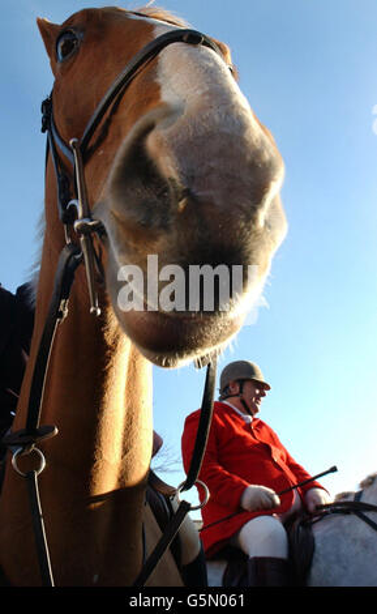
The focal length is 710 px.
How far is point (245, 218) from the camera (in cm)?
117.8
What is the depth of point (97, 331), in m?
1.427
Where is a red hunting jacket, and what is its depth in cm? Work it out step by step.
Pixel: (239, 470)
Endpoints: (219, 549), (239, 414)
Size in pixels = √((239 − 219)² + (549 − 414)²) = 136 px
Actual size ≈ 50.9 cm
Distance = focal length × actual size ÷ size in pixels = 710 × 50.9 ÷ 136 = 265.7 cm
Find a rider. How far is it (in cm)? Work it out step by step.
Pixel: (249, 478)
Endpoints: (228, 366), (265, 585)
Size in pixels = √((265 − 228)² + (585 − 366)²) = 222 px
Actual size ≈ 82.1 cm
Distance = focal length × actual size ÷ size in pixels = 710 × 82.1 ÷ 222 = 262.6 cm
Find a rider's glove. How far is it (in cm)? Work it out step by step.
Pixel: (258, 498)
Endpoints: (241, 498), (279, 499)
Size in pixels = √((279 − 241)² + (499 − 498)²) = 38 px
Actual size ≈ 12.5 cm
Distance = focal length × actual size ÷ size in pixels = 710 × 12.5 ÷ 38 = 233.6 cm
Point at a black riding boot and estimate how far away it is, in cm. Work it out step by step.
Pixel: (268, 571)
Endpoints: (248, 570), (290, 574)
Size in pixels = √((290 − 248)² + (574 − 570)²) = 42 px
Actual size ≈ 13.7 cm
Distance = focal length × actual size ÷ size in pixels = 710 × 13.7 ÷ 42 = 231.6 cm
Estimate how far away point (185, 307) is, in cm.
120.4
